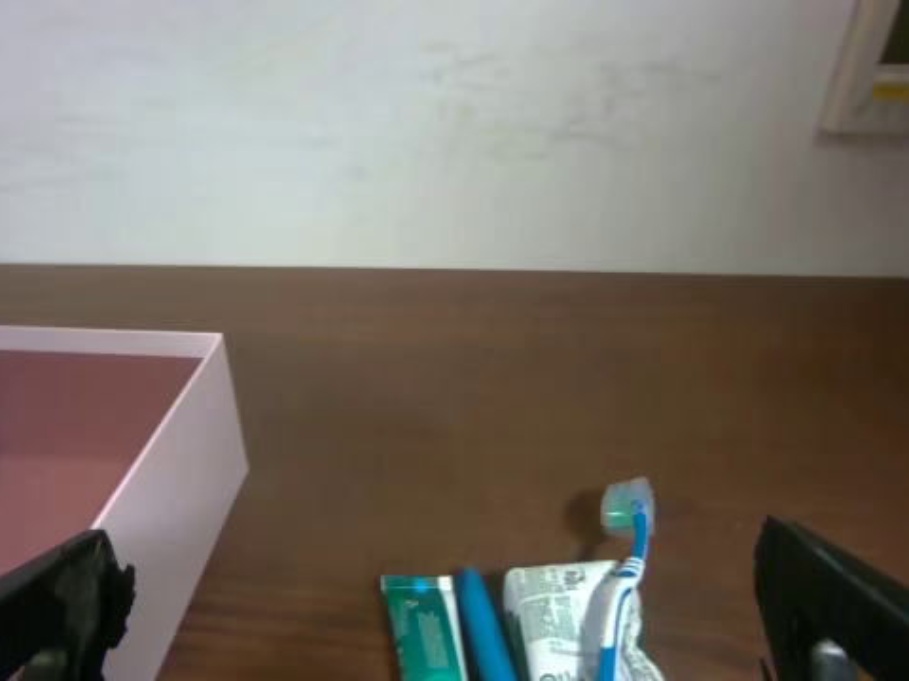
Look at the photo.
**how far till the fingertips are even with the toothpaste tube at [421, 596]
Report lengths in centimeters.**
13.1

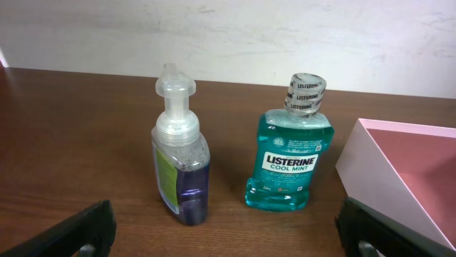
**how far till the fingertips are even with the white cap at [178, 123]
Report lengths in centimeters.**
12.2

